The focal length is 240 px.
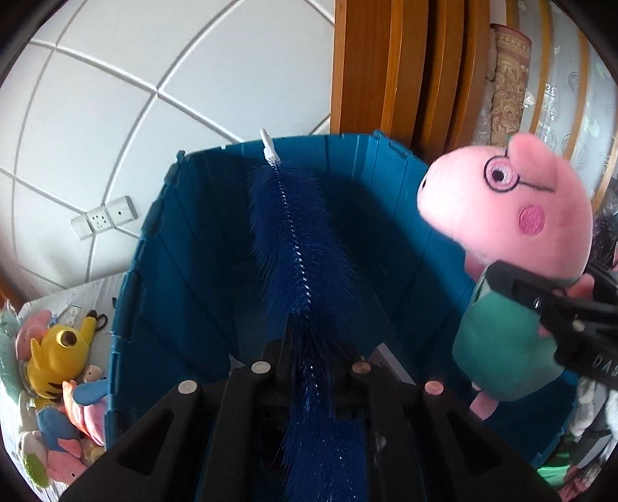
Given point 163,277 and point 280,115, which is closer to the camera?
point 163,277

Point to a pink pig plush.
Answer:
(514,216)

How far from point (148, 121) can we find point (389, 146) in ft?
1.769

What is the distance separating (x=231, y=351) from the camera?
34.6 centimetres

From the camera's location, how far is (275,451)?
0.764 ft

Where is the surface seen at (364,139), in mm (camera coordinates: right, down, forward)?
(108, -247, 425)

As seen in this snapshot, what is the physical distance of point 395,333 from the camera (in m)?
0.438

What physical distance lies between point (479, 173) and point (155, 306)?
0.822ft

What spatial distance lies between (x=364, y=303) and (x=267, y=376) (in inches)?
17.17

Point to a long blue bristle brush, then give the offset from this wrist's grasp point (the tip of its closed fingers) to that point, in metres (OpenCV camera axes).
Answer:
(297, 239), offset (-0.006, -0.047, 0.002)

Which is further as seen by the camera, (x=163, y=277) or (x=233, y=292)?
(x=233, y=292)

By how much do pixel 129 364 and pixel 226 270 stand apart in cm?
36.4

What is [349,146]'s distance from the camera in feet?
1.419

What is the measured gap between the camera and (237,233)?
0.494 metres

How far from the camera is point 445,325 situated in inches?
12.02

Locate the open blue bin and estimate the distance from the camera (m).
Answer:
(185, 239), 0.286 m

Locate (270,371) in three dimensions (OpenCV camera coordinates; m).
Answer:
(-0.014, 0.038, 0.076)

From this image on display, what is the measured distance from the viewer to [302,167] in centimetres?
43.9

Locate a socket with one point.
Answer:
[104, 218]

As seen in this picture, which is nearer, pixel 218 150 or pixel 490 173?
pixel 490 173

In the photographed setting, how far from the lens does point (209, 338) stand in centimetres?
27.6
